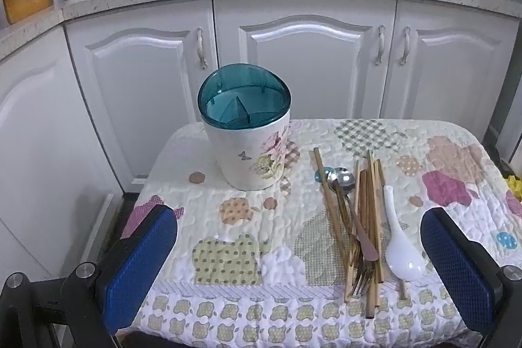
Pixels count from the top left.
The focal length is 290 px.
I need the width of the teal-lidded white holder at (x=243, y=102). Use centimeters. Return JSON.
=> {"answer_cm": 10.5}
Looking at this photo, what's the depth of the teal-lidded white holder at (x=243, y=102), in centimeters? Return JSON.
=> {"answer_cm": 43.0}
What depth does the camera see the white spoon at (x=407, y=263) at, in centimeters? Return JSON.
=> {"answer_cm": 29.5}
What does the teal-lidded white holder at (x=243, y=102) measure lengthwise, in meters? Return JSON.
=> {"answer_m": 0.182}
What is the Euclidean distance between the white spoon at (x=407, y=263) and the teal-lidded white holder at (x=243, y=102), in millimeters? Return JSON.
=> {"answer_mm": 313}
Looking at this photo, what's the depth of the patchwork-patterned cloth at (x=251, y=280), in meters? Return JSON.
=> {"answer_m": 0.291}
